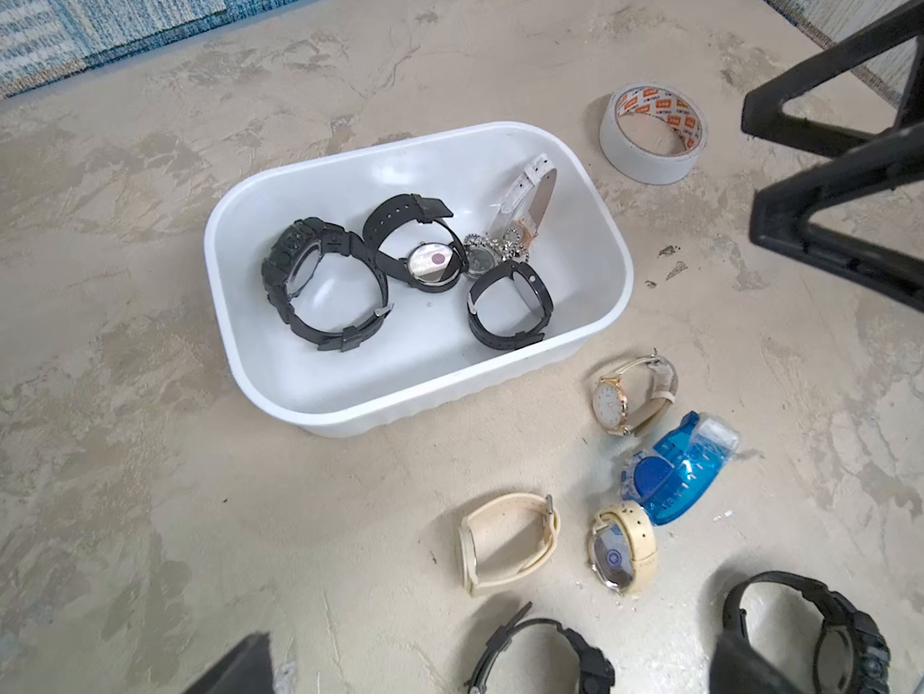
### Is the gripper lined up with the white storage box at [423, 361] to within 0.03 metres? Yes or no?
No

### How far forward along the approach axis does the black watch at [513, 270] sit relative to the gripper's fingertips? Round it.
Along the gripper's pointing direction, the black watch at [513, 270] lies ahead of the fingertips by 0.27 metres.

### Project the fingertip-to-white storage box at [423, 361] vector onto the approach axis: how long is it? Round it.
Along where the gripper points, the separation between its tips and the white storage box at [423, 361] is 0.23 metres.

### Camera frame question: should the TCP go up or down to point at the black watch at [513, 270]?
Pointing the TCP at the black watch at [513, 270] means moving it in the image up.

